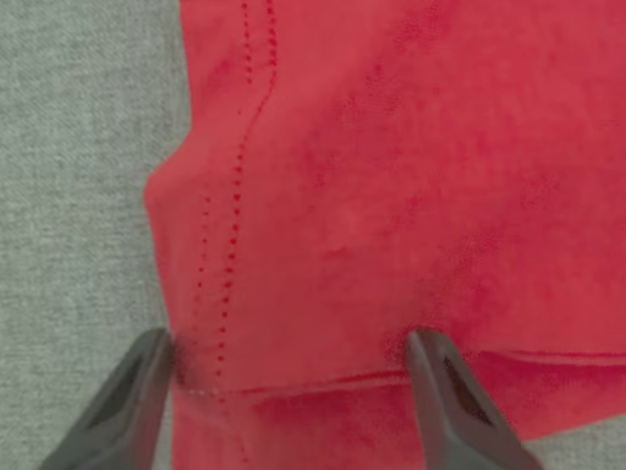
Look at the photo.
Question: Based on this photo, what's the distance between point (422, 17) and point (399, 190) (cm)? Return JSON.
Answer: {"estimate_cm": 3.0}

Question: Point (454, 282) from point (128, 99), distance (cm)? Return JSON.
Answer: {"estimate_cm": 7.1}

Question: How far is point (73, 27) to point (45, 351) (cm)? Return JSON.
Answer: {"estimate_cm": 6.5}

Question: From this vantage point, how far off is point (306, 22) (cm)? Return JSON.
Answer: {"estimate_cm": 11.1}

